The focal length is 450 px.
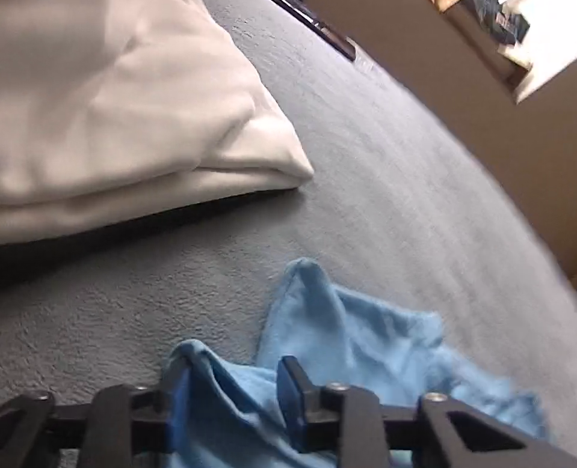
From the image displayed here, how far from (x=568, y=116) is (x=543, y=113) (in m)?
0.10

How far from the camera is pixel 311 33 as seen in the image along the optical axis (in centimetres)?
53.3

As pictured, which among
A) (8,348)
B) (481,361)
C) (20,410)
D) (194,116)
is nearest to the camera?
(20,410)

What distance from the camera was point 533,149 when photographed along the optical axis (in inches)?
54.96

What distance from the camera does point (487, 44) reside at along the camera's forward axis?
130.9 cm

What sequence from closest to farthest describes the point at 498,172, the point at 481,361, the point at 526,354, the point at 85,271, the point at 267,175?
the point at 85,271 → the point at 267,175 → the point at 481,361 → the point at 526,354 → the point at 498,172

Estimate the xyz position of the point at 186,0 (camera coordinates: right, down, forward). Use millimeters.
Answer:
(-65, -162, 274)

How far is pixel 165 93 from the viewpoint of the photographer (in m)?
0.20

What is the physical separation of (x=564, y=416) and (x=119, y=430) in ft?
1.96

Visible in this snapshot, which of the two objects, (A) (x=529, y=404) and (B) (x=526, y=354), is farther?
(B) (x=526, y=354)

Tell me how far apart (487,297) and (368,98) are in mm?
264

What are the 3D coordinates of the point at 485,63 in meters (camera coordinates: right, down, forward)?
(0.647, -0.553, 1.283)

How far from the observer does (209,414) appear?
14.2cm

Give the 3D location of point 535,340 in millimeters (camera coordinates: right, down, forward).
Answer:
(324, 130, 507)

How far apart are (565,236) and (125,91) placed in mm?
1840

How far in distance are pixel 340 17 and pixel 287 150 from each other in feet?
3.85

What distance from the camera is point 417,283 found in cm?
33.3

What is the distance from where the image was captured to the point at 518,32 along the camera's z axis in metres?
1.45

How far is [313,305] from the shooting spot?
0.714ft

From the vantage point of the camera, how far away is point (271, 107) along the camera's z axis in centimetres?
27.6

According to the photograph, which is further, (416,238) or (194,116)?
(416,238)

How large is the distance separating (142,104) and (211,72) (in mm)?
63

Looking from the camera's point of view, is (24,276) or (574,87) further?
(574,87)
